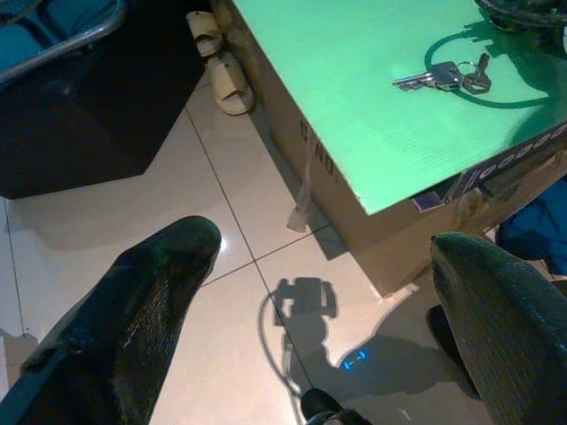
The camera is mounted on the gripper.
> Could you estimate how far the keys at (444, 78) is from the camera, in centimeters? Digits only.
28.4
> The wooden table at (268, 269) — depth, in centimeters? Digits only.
not in the image
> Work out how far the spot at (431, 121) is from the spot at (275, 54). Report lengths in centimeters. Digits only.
14.3
